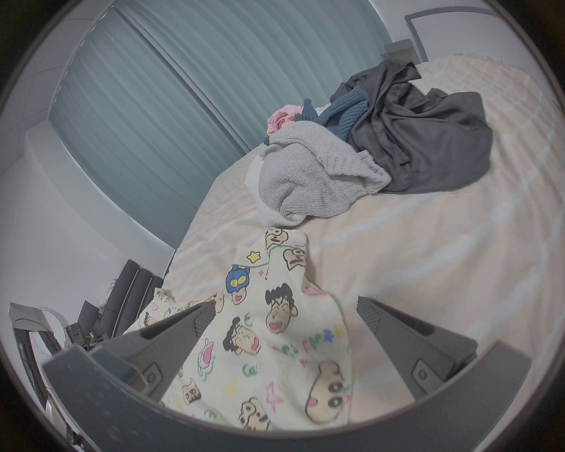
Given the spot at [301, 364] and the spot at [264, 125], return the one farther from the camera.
It would be the spot at [264, 125].
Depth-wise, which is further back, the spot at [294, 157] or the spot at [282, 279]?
I'd go with the spot at [294, 157].
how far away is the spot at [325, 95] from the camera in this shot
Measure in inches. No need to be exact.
It's roughly 38 in from the lens.
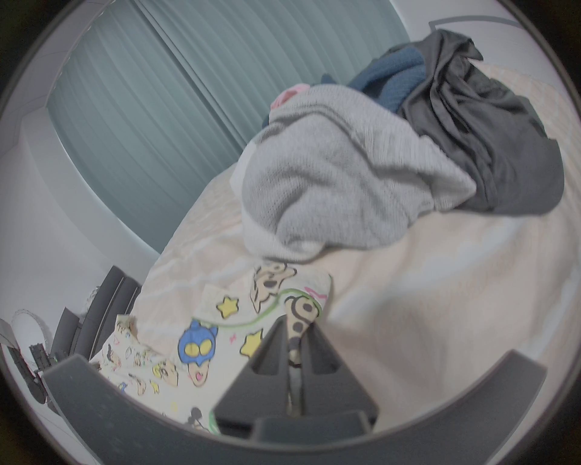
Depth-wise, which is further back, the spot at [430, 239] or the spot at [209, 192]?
I'd go with the spot at [209, 192].
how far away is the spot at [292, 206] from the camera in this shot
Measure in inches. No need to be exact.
It's roughly 4 in from the lens.
